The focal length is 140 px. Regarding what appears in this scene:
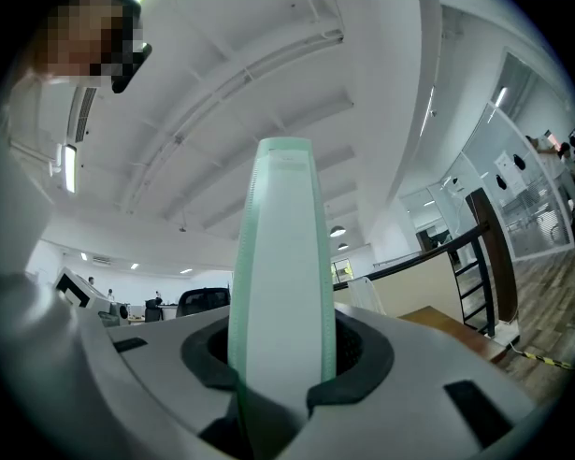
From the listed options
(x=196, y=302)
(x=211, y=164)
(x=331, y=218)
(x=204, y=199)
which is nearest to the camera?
(x=196, y=302)

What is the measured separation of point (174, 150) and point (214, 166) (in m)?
0.934

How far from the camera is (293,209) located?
8.1 cm

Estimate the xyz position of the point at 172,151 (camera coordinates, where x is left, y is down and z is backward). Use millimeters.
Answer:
(1900, -1290, -1779)

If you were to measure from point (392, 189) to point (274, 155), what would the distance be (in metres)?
2.838

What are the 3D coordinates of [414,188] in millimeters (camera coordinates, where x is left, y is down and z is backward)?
(-3113, -1027, -2684)

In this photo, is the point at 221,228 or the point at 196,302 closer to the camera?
the point at 196,302

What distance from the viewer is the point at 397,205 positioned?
2.804 m

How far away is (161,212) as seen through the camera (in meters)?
3.235

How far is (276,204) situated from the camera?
0.080 meters

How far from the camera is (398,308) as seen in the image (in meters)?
0.638

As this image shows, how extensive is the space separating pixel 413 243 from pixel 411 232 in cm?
25.7

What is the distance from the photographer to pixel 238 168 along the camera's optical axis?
2782 mm

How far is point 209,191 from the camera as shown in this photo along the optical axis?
313.4cm

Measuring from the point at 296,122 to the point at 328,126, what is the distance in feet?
2.085

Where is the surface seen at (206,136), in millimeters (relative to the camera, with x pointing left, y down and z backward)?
(1385, -1583, -1958)

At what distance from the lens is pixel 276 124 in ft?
7.003

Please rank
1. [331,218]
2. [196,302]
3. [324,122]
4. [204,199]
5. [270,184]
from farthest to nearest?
[331,218]
[204,199]
[324,122]
[196,302]
[270,184]

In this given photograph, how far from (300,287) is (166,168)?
344.0 cm

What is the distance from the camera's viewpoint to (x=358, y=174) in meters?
3.590

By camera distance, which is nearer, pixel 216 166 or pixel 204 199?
pixel 216 166

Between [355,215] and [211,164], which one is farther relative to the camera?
[355,215]

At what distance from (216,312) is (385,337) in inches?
3.54
